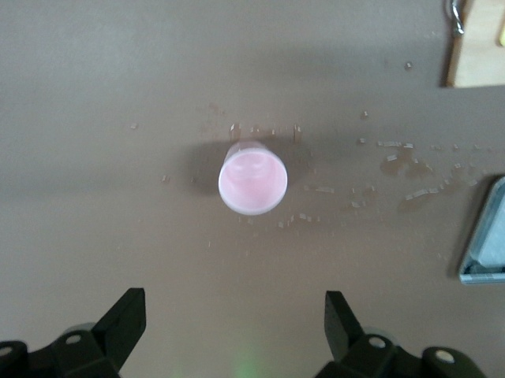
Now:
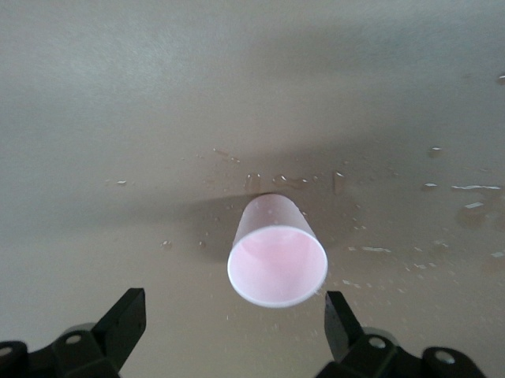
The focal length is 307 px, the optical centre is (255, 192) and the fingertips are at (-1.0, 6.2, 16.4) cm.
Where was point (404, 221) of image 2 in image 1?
[344, 168]
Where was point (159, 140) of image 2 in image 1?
[166, 95]
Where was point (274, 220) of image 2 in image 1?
[252, 146]
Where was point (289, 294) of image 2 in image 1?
[260, 205]
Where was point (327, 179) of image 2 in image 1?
[289, 132]
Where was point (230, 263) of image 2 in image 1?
[221, 177]
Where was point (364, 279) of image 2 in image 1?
[315, 214]
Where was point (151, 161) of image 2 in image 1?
[158, 111]
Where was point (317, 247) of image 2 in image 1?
[281, 170]
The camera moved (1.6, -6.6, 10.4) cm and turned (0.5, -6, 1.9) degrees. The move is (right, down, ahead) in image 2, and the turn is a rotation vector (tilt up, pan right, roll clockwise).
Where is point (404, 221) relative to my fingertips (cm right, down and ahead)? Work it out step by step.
Match in image 1: (344, 168)
Lens distortion: small
Corrected for the turn = (344, 168) rotated by (-0.5, 6, -1.9) degrees = (379, 166)
Parallax in y = 166 − 221 = -55 px
Pixels from centre = 166 − 192 = -26 px
Depth = (focal length × move down − pixels from centre × move ahead) ÷ parallax = (307 × (-6.6) − (-26) × 10.4) ÷ (-55) = (-2026.2 − (-270.4)) ÷ (-55) = -1755.8 ÷ (-55) = 31.9 cm
Right of the camera ≈ 15.7 cm
Down from the camera ≈ 3.1 cm
From the fingertips = (right, down, depth) − fingertips = (15.7, 3.1, 31.9) − (-1.0, 6.2, 16.4) = (16.7, -3.1, 15.5) cm
If I closed now, would that point be between the fingertips? no
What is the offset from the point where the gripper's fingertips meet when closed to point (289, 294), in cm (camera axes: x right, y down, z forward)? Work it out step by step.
Match in image 1: (260, 205)
Lens distortion: small
Corrected for the turn = (260, 205) rotated by (-0.5, 6, -1.9) degrees = (293, 207)
Parallax in y = 207 − 294 = -87 px
Pixels from centre = 207 − 192 = 15 px
Depth = (focal length × move down − pixels from centre × move ahead) ÷ parallax = (307 × (-6.6) − 15 × 10.4) ÷ (-87) = (-2026.2 − 156) ÷ (-87) = -2182.2 ÷ (-87) = 25.1 cm
Right of the camera = (x − centre x) × depth ÷ focal length = (289 − 255) × 25.1 ÷ 307 = 2.8 cm
Down from the camera = (y − centre y) × depth ÷ focal length = (294 − 192) × 25.1 ÷ 307 = 8.3 cm
From the fingertips = (right, down, depth) − fingertips = (2.8, 8.3, 25.1) − (-1.0, 6.2, 16.4) = (3.8, 2.1, 8.7) cm
If I closed now, would that point be between the fingertips? no
